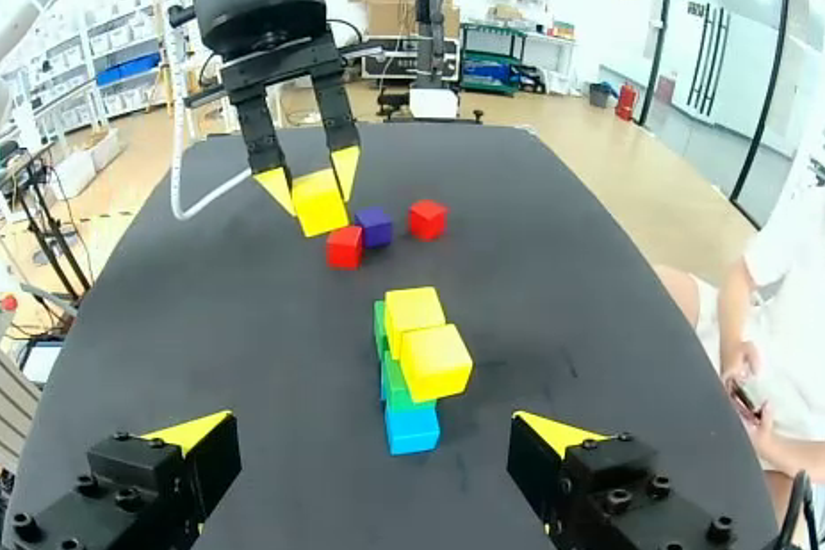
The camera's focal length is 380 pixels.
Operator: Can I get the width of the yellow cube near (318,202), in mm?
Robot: about 30 mm
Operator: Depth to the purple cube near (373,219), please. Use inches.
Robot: about 15.2 in
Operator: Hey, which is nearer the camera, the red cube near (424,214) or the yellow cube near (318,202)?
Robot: the yellow cube
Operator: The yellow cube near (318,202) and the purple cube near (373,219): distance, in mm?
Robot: about 152 mm
